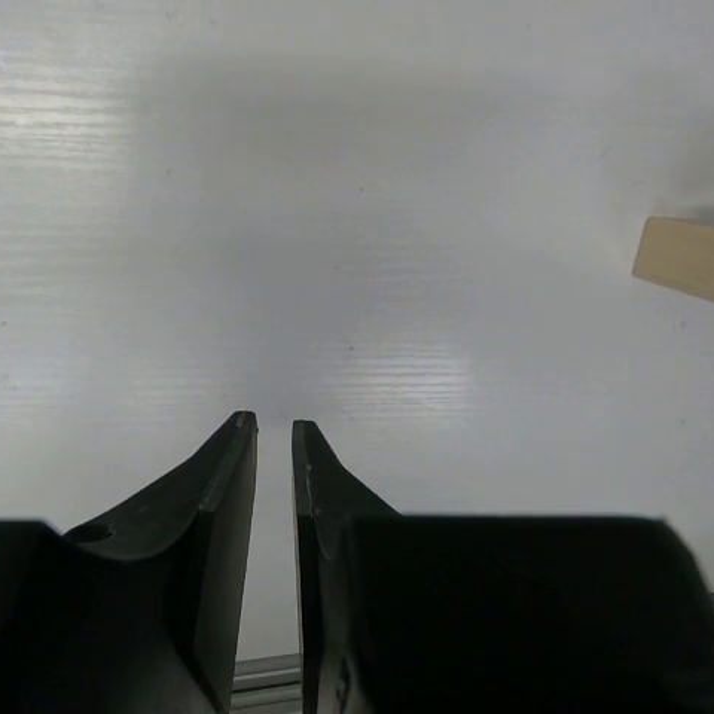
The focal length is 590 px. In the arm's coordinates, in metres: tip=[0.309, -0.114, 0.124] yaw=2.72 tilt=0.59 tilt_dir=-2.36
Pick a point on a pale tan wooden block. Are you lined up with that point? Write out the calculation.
Pale tan wooden block: at (702, 261)
Where the gripper would land: (221, 317)
Offset right in the image ≈ 0.205 m
Offset up in the image ≈ 0.024 m
Image right, in the arm's axes = (cos(yaw), sin(yaw)) = (cos(2.72), sin(2.72)) = (-0.912, 0.409)
Image up, in the arm's axes = (-sin(yaw), cos(yaw)) = (-0.409, -0.912)
Move = offset right · image right + offset up · image up = 0.205 · (-0.912, 0.409) + 0.024 · (-0.409, -0.912) = (-0.197, 0.062) m
New position = tip + move = (0.309, -0.114) + (-0.197, 0.062) = (0.112, -0.052) m
Distance to move = √((-0.197)² + 0.062²) = 0.207 m
Lined up (within 0.02 m)? 0.207 ≥ 0.02, so no
